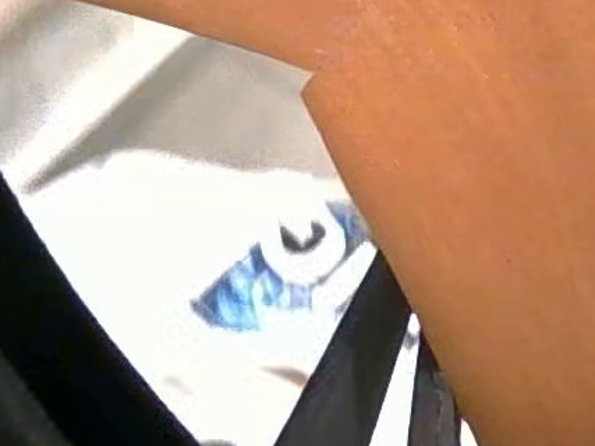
* **estimated depth of the surface at 323,280:** 55.3 cm.
* **the surface at 206,300 camera depth:** 55.0 cm.
* **the surface at 110,287 camera distance:** 55.7 cm.
* **line length the surface at 323,280 to the surface at 110,287:** 12.0 cm.
* **estimated 3D distance, the surface at 250,417 to the surface at 206,300:** 7.4 cm.
